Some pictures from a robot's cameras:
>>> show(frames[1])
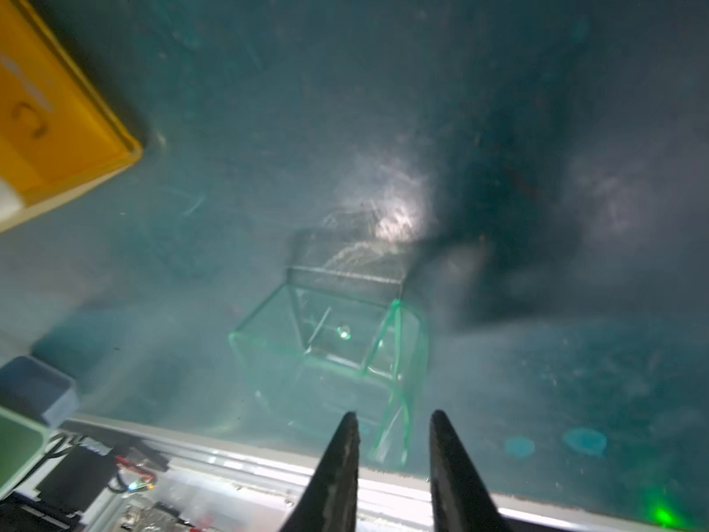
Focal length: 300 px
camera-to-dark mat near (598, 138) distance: 59 mm.
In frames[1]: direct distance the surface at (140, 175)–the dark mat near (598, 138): 146 mm.
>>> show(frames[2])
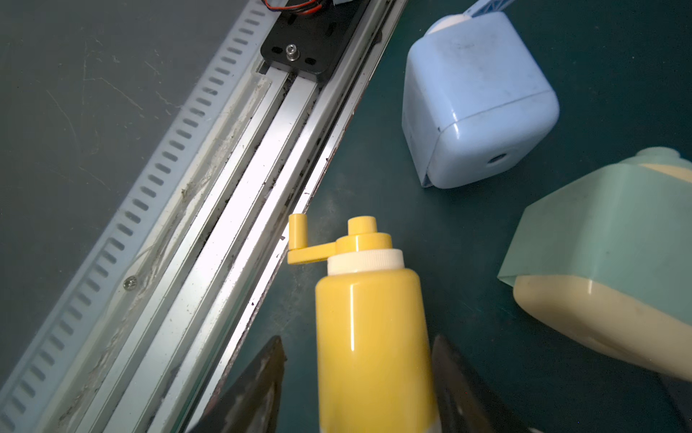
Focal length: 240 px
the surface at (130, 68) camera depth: 244 mm.
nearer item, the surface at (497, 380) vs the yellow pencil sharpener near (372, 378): The yellow pencil sharpener near (372, 378).
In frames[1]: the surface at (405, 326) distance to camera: 113 mm.
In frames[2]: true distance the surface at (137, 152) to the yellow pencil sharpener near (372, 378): 261 mm.
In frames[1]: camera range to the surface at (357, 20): 65 mm.
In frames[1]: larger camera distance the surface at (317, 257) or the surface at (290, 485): The surface at (290, 485).
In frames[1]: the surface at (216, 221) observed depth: 120 mm.
